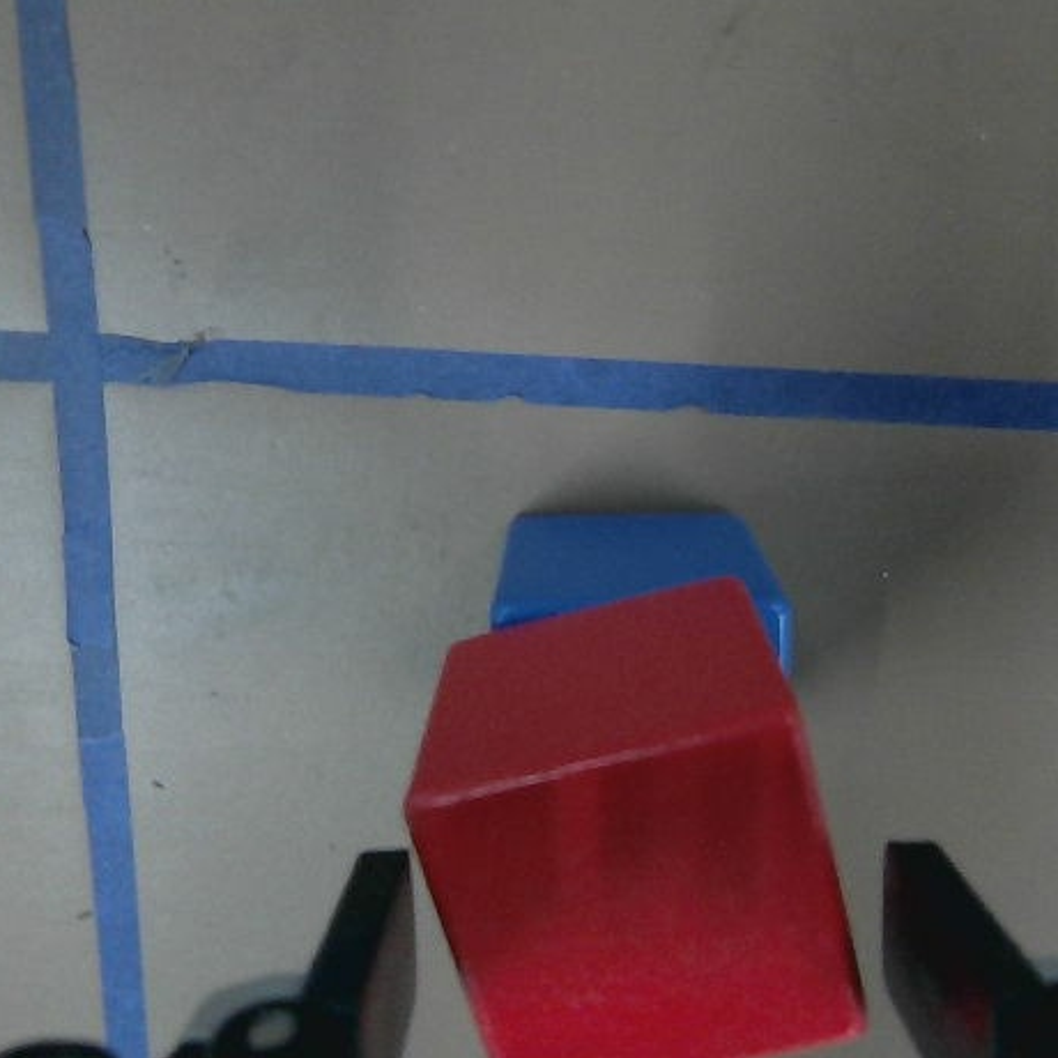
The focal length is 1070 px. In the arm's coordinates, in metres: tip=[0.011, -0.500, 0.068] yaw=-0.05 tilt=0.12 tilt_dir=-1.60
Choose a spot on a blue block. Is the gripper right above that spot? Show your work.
Blue block: at (569, 560)
Spot straight below the gripper: (645, 896)
Offset right in the picture ≈ -0.011 m
Offset up in the picture ≈ 0.040 m
Picture right, in the arm's axes = (cos(yaw), sin(yaw)) = (cos(-0.05), sin(-0.05)) = (0.999, -0.050)
Picture up, in the arm's axes = (-sin(yaw), cos(yaw)) = (0.050, 0.999)
Move = offset right × picture right + offset up × picture up = -0.011 × (0.999, -0.050) + 0.040 × (0.050, 0.999) = (-0.009, 0.041) m
Target = tip + move = (0.011, -0.500) + (-0.009, 0.041) = (0.002, -0.459) m
Distance to move = √((-0.009)² + 0.041²) = 0.042 m
Lined up (within 0.02 m)? 0.042 ≥ 0.02, so no
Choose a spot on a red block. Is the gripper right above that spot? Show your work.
Red block: at (619, 829)
Spot straight below the gripper: (645, 896)
Offset right in the picture ≈ -0.005 m
Offset up in the picture ≈ 0.025 m
Picture right, in the arm's axes = (cos(yaw), sin(yaw)) = (cos(-0.05), sin(-0.05)) = (0.999, -0.050)
Picture up, in the arm's axes = (-sin(yaw), cos(yaw)) = (0.050, 0.999)
Move = offset right × picture right + offset up × picture up = -0.005 × (0.999, -0.050) + 0.025 × (0.050, 0.999) = (-0.004, 0.025) m
Target = tip + move = (0.011, -0.500) + (-0.004, 0.025) = (0.007, -0.475) m
Distance to move = √((-0.004)² + 0.025²) = 0.025 m
Lined up (within 0.02 m)? 0.025 ≥ 0.02, so no
